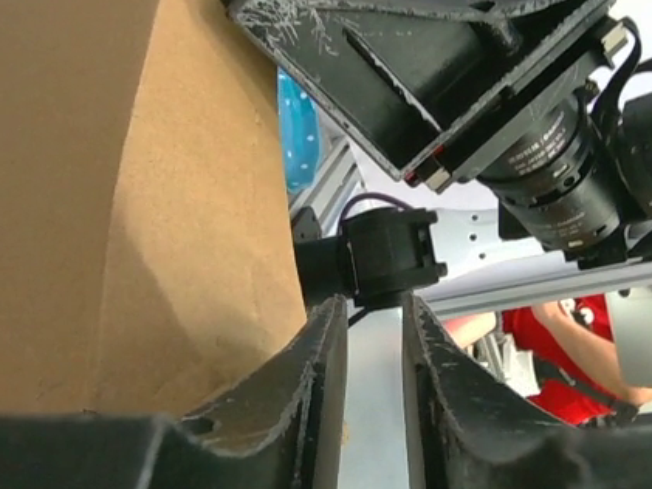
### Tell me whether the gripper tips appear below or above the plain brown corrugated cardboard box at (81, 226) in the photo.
Below

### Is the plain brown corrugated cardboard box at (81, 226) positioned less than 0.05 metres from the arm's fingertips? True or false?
False

